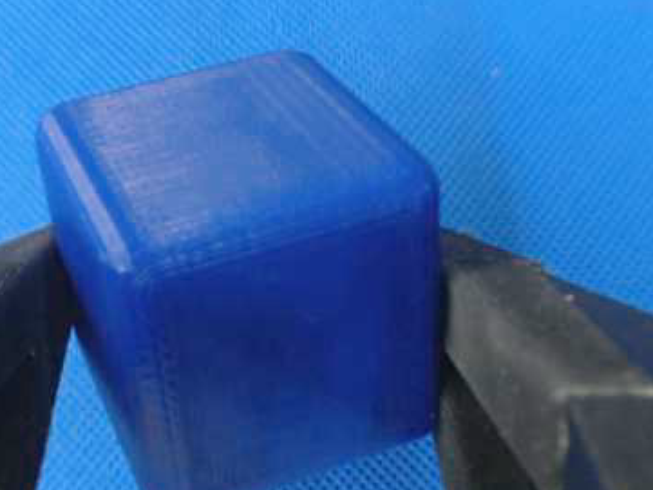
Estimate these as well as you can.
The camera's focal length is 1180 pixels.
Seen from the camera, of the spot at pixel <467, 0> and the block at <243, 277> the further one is the spot at pixel <467, 0>.
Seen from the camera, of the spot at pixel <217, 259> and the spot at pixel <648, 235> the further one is the spot at pixel <648, 235>.
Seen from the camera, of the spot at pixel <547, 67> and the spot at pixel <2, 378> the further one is the spot at pixel <547, 67>.
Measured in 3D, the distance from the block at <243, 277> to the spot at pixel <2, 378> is 29mm.
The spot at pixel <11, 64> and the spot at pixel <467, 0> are 77mm apart.
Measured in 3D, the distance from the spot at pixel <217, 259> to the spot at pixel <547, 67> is 98mm.
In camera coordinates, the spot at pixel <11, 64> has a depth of 190mm.
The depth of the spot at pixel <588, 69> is 197mm.
